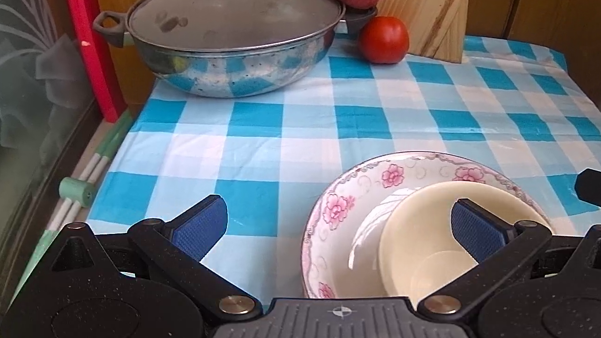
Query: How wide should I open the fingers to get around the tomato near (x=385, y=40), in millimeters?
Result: I'd estimate 69 mm.
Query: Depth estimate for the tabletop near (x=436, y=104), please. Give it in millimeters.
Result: About 416 mm from the camera.
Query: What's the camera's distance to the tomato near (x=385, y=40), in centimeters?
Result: 44.2 cm or so.
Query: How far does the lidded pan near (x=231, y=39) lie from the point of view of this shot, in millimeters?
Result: 308 mm.
